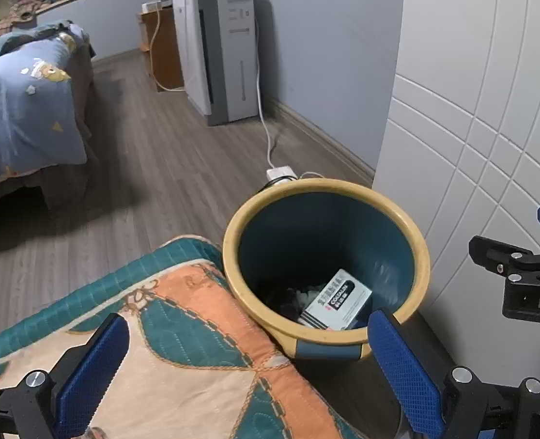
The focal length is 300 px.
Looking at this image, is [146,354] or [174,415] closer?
[174,415]

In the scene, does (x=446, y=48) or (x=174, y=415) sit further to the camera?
(x=446, y=48)

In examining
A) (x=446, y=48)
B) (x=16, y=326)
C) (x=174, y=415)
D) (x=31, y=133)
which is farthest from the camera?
(x=31, y=133)

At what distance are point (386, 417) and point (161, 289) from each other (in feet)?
1.43

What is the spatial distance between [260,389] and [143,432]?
12.9 cm

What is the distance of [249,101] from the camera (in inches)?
45.89

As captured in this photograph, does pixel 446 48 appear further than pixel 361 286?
No

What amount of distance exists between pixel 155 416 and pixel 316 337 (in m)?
0.18

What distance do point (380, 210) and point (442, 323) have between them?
0.955 feet

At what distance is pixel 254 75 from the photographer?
1.10 metres

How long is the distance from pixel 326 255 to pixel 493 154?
0.33 meters

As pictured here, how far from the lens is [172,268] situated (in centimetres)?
35.0

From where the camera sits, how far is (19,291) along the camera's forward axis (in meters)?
0.57

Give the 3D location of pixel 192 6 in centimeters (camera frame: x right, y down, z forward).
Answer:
(-25.9, -75.8, 83.1)

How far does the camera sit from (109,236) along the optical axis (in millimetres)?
726

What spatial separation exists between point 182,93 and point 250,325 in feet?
4.94

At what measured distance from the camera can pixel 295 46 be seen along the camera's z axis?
907 millimetres

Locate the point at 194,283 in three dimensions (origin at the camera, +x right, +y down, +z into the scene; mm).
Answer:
(-89, 75, 340)

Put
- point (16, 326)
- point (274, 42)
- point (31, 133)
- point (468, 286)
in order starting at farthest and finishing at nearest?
point (274, 42)
point (31, 133)
point (468, 286)
point (16, 326)

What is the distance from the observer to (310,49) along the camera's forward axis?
33.21 inches

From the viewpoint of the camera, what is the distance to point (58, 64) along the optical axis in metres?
0.66

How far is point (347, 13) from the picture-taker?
2.082 feet

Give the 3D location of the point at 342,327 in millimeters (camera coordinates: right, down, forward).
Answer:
(114, 165, 432)
